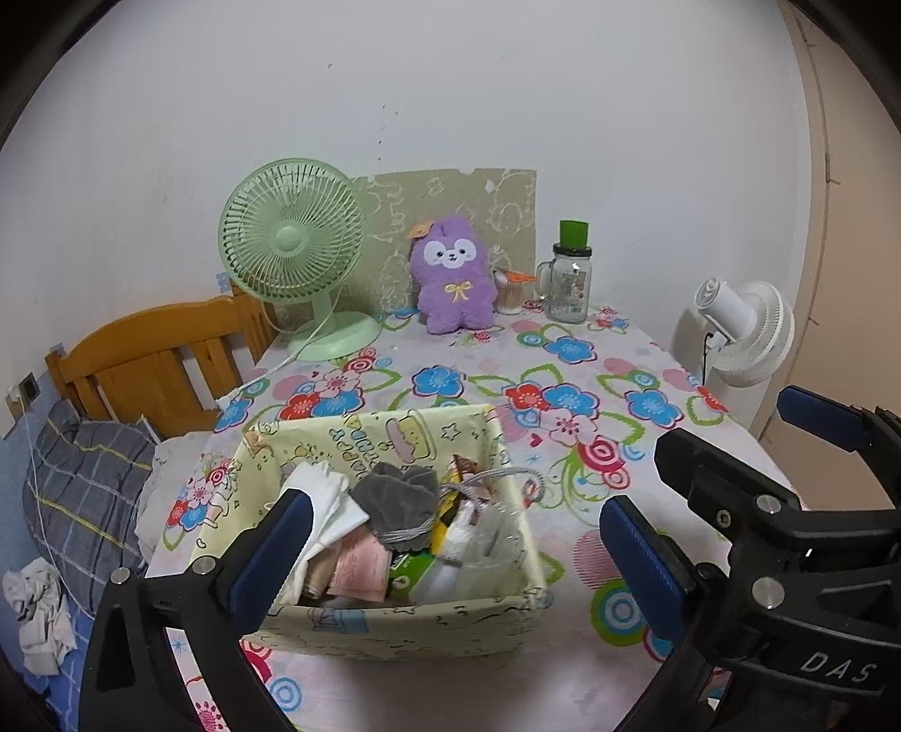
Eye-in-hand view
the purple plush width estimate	12.1 cm.
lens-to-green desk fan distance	37.6 cm.
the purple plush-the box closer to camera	The box.
